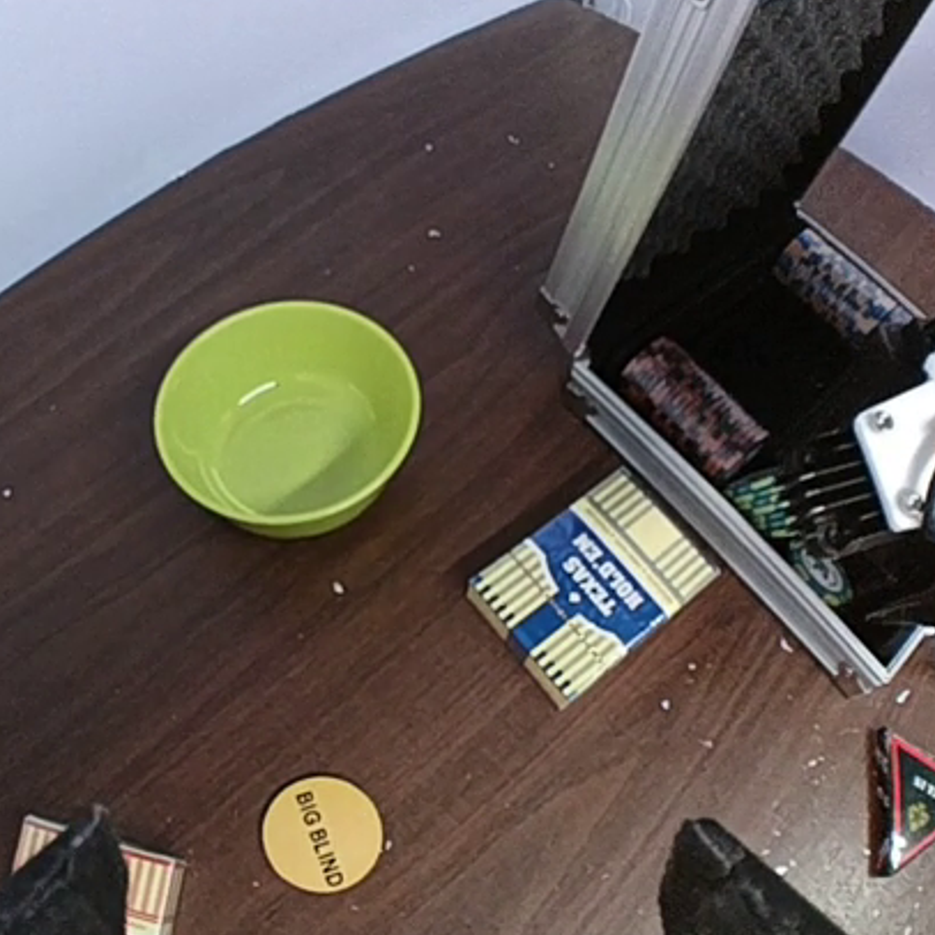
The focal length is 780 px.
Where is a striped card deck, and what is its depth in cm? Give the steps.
Position in the image: (588, 588)
Opposite edges: (544, 527), (641, 641)
Size in the image = sqrt((641 - 544)^2 + (641 - 527)^2) = 150 px
True size ≈ 6.4 cm
Depth = focal length * true size / size in the image = 780 * 6.4 / 150 = 33.3 cm
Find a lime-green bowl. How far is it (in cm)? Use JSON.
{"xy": [291, 404], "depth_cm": 37.2}
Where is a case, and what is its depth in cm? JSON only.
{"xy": [747, 123], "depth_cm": 29.2}
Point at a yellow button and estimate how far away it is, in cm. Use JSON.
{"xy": [323, 825], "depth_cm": 28.5}
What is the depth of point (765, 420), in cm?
36.6
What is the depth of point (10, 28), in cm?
33.7
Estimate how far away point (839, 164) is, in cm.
49.1
